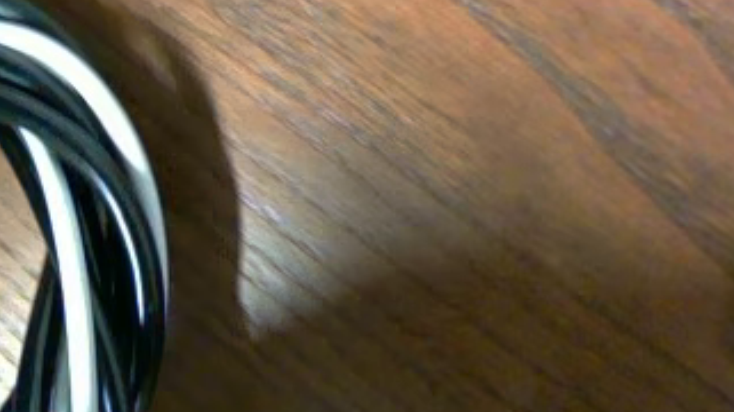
Q1. Less than 20 cm from the camera: is that where the spot at pixel (19,317) is? (yes/no)
A1. Yes

Q2. Estimate depth: the spot at pixel (575,376). Reply in plain English.
A2. I'd say 9.8 cm.

Q3. In three-dimensional space, how far apart are the spot at pixel (714,312) and the spot at pixel (19,317)? Reply in plain English.
A3. Around 9.5 cm.

